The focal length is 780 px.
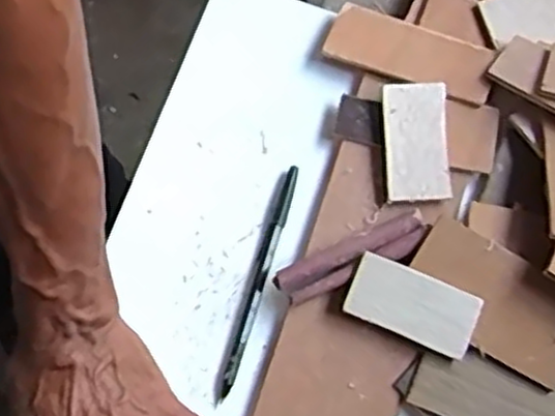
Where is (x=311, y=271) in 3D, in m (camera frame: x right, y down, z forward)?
(0.020, 0.039, 0.472)

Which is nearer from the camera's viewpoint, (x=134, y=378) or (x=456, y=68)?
(x=134, y=378)

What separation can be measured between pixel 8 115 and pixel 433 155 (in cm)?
27.5

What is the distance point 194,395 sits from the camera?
471 mm

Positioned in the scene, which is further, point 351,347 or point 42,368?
point 351,347

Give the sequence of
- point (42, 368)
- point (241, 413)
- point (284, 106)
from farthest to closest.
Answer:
1. point (284, 106)
2. point (241, 413)
3. point (42, 368)

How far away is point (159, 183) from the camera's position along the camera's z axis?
0.516m

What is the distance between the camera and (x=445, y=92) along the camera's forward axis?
0.506 metres

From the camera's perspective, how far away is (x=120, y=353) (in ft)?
1.448

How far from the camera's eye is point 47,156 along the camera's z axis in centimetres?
33.3

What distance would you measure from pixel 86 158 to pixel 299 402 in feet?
0.678

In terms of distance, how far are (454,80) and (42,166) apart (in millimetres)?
284

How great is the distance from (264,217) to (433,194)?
4.28 inches

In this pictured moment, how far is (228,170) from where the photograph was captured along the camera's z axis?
51.6 cm

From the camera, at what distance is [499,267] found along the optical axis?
46.7 cm

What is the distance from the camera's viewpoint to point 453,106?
50.6cm

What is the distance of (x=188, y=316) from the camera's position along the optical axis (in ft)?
1.607

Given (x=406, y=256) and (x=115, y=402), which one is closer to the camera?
(x=115, y=402)

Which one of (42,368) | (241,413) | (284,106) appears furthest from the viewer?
(284,106)

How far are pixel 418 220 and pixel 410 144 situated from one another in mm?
50

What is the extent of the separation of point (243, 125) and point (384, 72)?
0.099 m

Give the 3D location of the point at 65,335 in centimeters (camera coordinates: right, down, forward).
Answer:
(-11.4, 6.9, 42.2)

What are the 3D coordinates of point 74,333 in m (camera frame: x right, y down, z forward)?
(-0.110, 0.068, 0.424)
